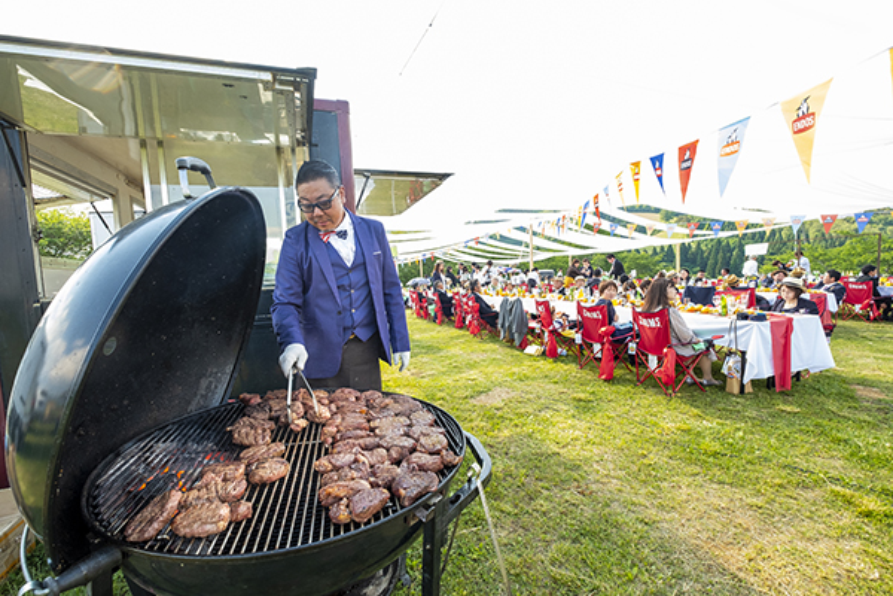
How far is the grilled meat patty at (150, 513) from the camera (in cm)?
114.2
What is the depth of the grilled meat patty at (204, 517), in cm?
114.8
